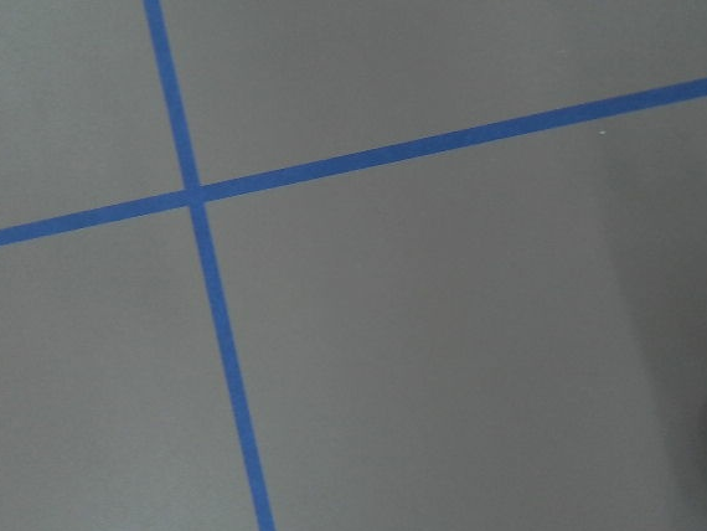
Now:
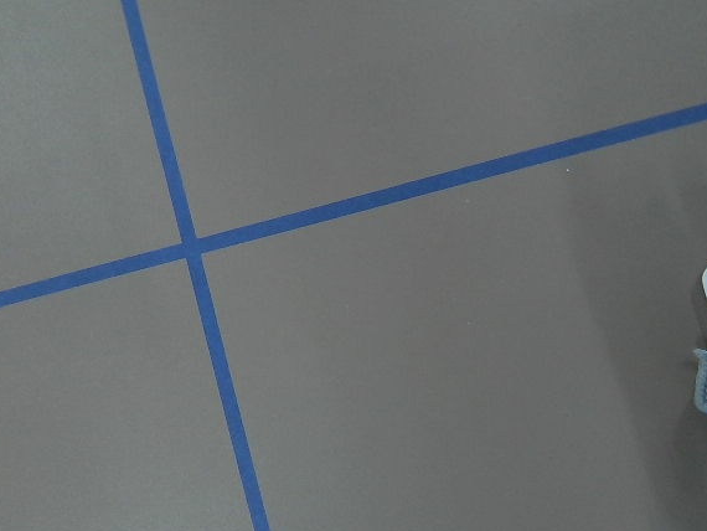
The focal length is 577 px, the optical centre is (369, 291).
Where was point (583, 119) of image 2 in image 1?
[624, 76]
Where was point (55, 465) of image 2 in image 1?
[42, 418]
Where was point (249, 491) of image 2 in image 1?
[246, 455]
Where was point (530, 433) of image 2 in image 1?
[544, 410]
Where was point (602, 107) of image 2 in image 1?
[645, 64]
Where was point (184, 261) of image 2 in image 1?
[186, 209]
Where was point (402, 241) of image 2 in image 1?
[421, 199]
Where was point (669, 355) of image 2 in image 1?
[697, 335]
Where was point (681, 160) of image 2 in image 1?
out of view
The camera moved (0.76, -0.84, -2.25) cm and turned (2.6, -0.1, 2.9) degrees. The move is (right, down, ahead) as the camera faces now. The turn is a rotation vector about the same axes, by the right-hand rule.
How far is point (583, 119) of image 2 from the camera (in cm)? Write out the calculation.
In image 1: (624, 76)
Lens distortion: small
Corrected for the turn = (624, 76) rotated by (-2.6, 0.1, -2.9) degrees = (611, 93)
Shift in x = 611 - 583 = 28 px
Pixels from centre = 611 - 369 = 242 px
Depth = (focal length * move right - pixels from centre * move ahead) / shift = (577 * 0.76 - 242 * (-2.25)) / 28 = (438.52 - (-544.5)) / 28 = 983.02 / 28 = 35.1 cm
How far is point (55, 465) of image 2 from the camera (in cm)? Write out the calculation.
In image 1: (42, 418)
Lens distortion: small
Corrected for the turn = (42, 418) rotated by (-2.6, 0.1, -2.9) degrees = (47, 462)
Shift in x = 47 - 55 = -8 px, too small to triangulate
Depth by eye ~ 38.1 cm
